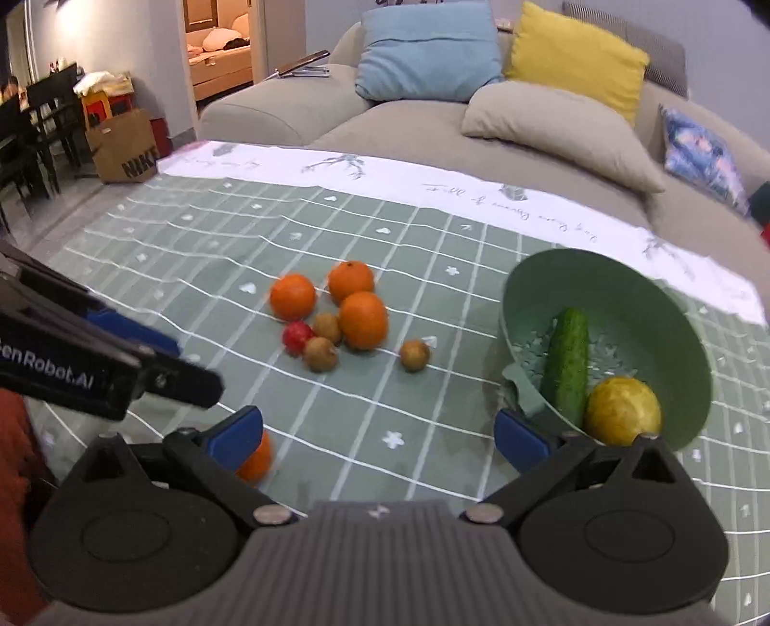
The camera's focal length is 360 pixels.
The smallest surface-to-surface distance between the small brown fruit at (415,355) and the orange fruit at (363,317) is 15 mm.
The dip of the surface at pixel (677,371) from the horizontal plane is 79 degrees.
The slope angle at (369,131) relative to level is 4 degrees.
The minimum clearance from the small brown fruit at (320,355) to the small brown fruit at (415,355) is 50 mm.
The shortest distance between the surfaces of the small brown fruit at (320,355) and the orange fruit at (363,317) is 12 mm.
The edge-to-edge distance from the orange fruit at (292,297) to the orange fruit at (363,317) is 37 mm.
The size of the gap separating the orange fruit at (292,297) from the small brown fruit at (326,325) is 19 mm.
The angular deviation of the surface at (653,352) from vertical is 15 degrees.
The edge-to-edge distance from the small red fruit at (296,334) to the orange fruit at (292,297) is 18 mm.
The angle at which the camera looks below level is 46 degrees.
